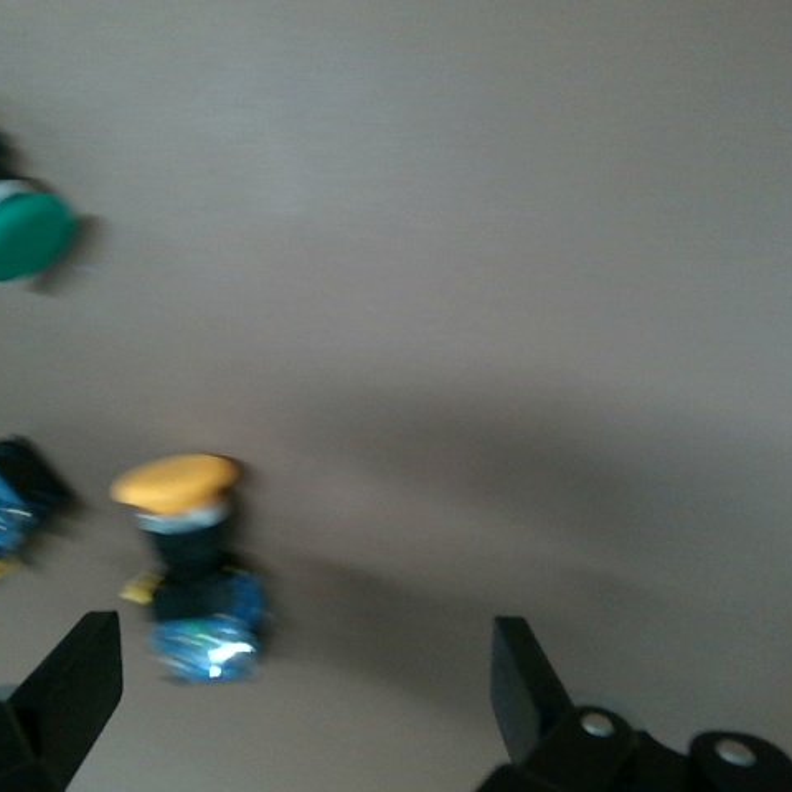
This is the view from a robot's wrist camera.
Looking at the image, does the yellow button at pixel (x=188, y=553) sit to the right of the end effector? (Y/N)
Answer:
N
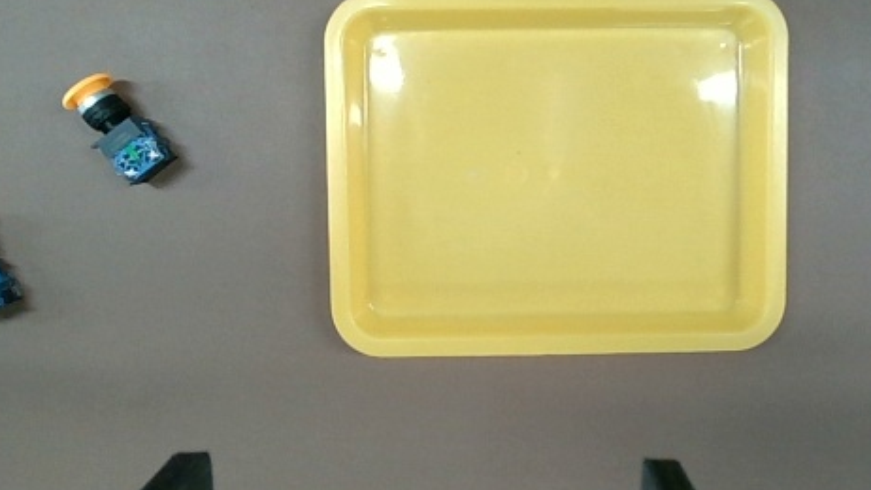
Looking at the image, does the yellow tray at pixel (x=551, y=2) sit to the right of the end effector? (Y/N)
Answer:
Y
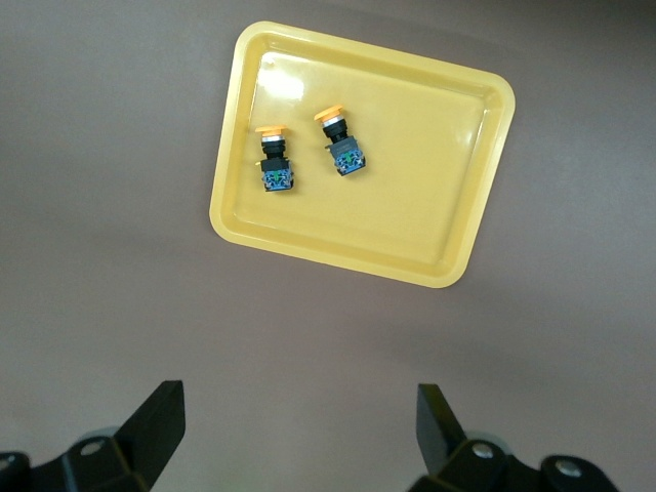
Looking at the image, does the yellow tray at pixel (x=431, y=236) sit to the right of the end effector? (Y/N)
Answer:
Y
